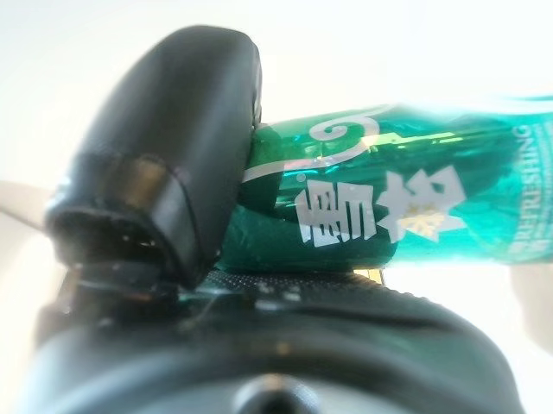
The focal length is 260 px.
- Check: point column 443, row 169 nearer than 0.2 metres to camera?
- Yep.
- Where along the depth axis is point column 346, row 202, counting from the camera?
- Around 0.078 metres.
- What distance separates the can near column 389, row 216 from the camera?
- Around 0.078 metres.
